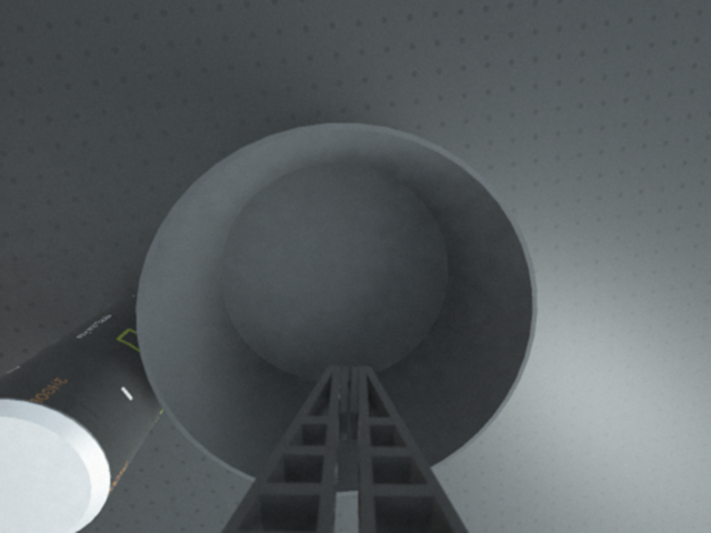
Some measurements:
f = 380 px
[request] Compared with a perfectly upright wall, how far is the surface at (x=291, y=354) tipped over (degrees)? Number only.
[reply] 90
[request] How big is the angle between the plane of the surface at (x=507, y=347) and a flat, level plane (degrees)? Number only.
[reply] 83
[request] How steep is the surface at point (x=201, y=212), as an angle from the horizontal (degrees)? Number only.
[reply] 82
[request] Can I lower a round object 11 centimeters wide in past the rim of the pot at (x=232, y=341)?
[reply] yes
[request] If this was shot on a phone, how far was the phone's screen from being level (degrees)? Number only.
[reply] 16
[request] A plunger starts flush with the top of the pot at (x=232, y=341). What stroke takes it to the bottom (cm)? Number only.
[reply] 9
